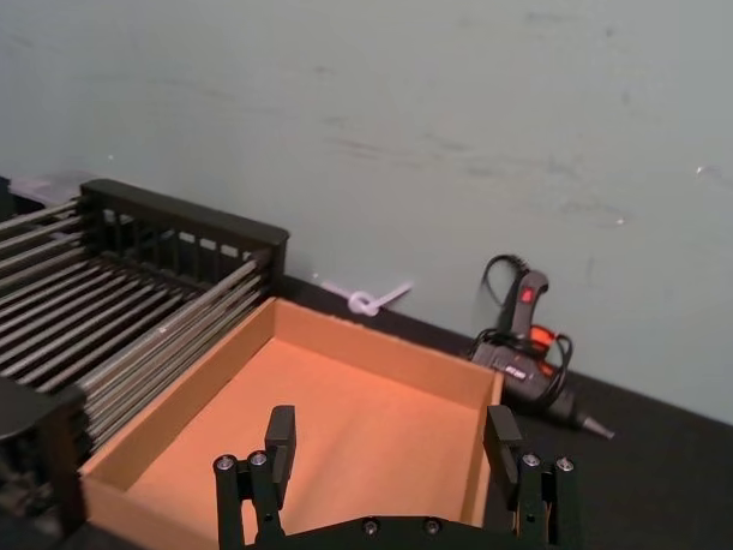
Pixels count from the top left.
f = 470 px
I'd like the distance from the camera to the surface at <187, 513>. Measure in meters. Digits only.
0.269
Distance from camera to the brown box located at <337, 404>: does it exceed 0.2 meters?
yes
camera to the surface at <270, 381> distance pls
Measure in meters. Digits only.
0.376
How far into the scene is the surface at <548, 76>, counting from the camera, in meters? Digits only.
0.352
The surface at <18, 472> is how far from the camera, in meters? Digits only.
0.250
